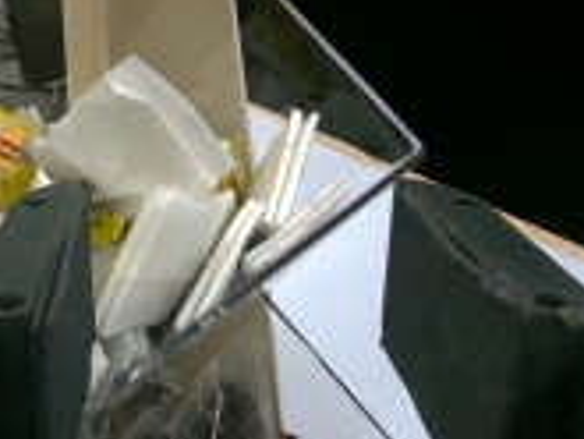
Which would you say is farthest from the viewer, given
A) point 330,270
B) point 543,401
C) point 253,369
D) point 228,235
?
point 330,270

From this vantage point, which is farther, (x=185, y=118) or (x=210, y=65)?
(x=210, y=65)

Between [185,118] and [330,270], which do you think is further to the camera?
[330,270]

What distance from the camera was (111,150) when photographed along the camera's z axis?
0.609 ft

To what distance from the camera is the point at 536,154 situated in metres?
1.193

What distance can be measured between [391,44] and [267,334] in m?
1.001

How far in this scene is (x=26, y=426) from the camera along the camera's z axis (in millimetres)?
73

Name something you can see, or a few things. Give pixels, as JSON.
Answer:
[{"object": "box", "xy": [15, 115]}]

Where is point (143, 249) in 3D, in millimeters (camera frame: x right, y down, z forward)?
(-36, 7, 184)

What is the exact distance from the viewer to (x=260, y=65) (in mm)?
243

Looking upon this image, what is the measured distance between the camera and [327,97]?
23.0cm

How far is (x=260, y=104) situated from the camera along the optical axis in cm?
24.9

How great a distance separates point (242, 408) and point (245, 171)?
0.110 meters

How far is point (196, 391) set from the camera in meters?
0.309

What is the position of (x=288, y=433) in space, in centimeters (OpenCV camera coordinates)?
(-0.3, 8.4, 30.9)

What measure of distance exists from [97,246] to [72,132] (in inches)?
1.37

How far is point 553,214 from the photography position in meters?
1.228
